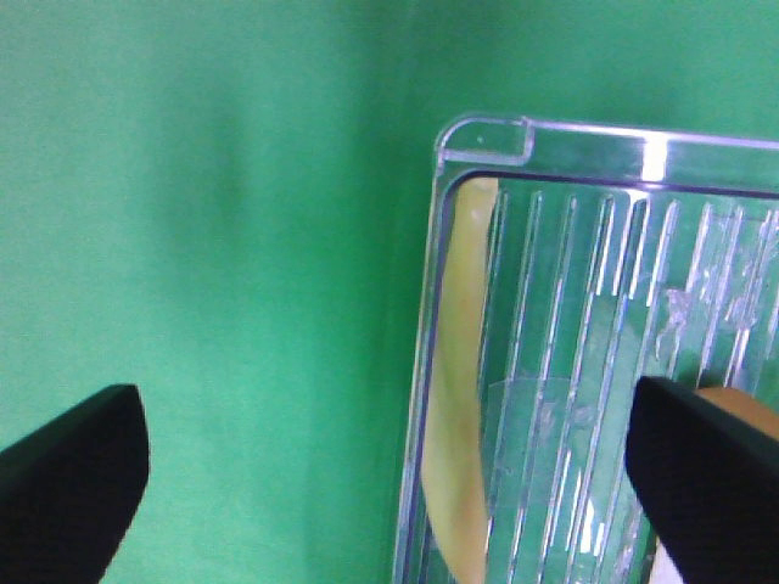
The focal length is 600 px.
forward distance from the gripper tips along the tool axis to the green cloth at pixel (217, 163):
8.0 centimeters
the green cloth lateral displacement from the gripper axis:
left: 5.0 centimeters
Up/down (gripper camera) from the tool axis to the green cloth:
up
